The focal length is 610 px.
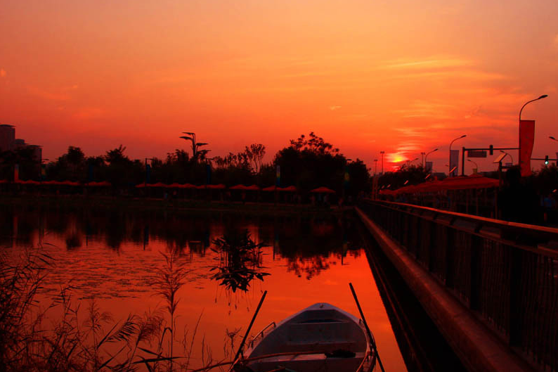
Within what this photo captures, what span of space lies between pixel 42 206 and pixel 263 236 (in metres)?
51.5

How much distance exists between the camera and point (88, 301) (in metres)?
12.6

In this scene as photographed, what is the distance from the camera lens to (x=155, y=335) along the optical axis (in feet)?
18.4

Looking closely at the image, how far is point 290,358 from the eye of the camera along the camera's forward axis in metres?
6.63

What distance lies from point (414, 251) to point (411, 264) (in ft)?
5.51

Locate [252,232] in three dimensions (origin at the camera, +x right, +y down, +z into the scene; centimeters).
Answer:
(-149, 263, 3435)

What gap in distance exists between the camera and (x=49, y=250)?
21999 millimetres

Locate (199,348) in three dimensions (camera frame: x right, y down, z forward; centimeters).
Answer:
(-122, 252, 937)

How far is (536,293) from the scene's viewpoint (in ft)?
18.1

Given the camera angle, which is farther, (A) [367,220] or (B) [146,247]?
(A) [367,220]

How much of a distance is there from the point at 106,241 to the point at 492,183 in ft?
66.6

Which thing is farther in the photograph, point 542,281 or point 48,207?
point 48,207

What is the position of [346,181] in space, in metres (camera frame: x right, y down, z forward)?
(8.41, -0.60, 76.07)

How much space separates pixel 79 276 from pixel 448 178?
89.8 feet

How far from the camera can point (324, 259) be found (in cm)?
2272

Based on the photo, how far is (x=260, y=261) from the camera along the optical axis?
19754 millimetres

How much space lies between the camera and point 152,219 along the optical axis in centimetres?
4805

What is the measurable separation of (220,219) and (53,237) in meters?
22.9

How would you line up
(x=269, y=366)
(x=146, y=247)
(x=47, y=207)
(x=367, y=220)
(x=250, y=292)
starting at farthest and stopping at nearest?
(x=47, y=207)
(x=367, y=220)
(x=146, y=247)
(x=250, y=292)
(x=269, y=366)

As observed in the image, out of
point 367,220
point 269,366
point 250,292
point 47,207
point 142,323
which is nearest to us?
point 142,323

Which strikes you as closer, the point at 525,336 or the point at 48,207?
the point at 525,336

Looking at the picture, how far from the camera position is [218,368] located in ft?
26.3

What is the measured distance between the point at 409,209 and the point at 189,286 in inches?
244
